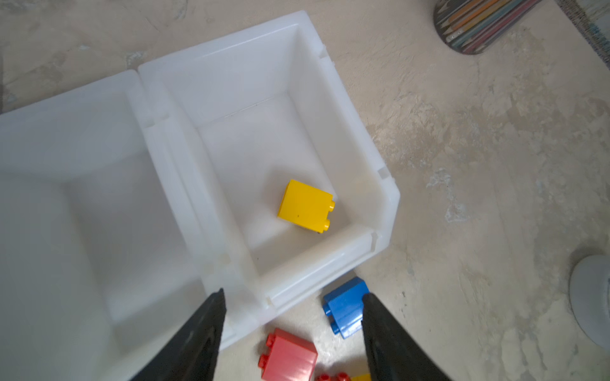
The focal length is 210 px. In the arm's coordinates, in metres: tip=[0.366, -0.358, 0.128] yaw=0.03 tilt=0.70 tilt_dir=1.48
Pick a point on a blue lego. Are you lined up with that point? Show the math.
Blue lego: at (344, 304)
Where the gripper would land if it went straight down: (283, 280)
Offset right in the image ≈ 0.055 m
Offset up in the image ≈ -0.026 m
Image right, in the arm's axes = (cos(yaw), sin(yaw)) = (cos(0.03), sin(0.03)) = (1.000, 0.030)
Image up, in the arm's axes = (-sin(yaw), cos(yaw)) = (-0.030, 1.000)
Move = offset right * image right + offset up * image up = 0.055 * (1.000, 0.030) + (-0.026) * (-0.030, 1.000) = (0.056, -0.024) m
Target = tip + move = (0.366, -0.358) + (0.056, -0.024) = (0.422, -0.382) m
Distance to move = sqrt(0.056^2 + (-0.024)^2) = 0.061 m
Lined up (within 0.02 m)? 0.061 >= 0.02, so no
